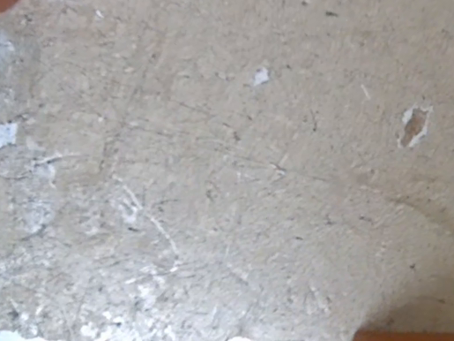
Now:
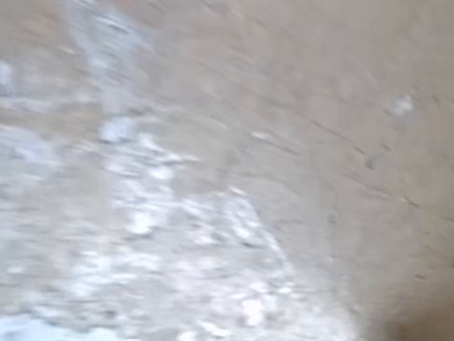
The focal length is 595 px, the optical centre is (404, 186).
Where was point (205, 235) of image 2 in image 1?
[94, 225]
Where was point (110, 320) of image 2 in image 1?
[14, 321]
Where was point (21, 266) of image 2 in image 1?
out of view
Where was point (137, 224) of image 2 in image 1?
[29, 224]
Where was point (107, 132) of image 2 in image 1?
out of view
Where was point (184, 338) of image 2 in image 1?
[85, 330]
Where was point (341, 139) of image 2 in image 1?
[207, 116]
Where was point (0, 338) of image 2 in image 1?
out of view
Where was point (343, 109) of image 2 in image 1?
[205, 88]
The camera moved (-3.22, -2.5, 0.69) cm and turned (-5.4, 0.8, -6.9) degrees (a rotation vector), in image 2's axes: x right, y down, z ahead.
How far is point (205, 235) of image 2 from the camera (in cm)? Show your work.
Same point in image 1: (94, 225)
Lens distortion: small
Without the rotation = (94, 225) rotated by (5.4, -0.8, 6.9) degrees = (84, 131)
Parallax in x = 84 - 205 = -121 px
Pixels from centre = 84 - 404 = -320 px
Depth = (focal length × move right - pixels from centre × move ahead) / parallax = (595 × (-3.22) - (-320) × 0.69) / (-121) = (-1915.9 - (-220.8)) / (-121) = -1695.1 / (-121) = 14.0 cm
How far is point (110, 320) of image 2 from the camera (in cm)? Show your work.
Same point in image 1: (14, 321)
Lens distortion: small, but non-square pixels can throw off triangulation
Estimated depth ≈ 14.4 cm
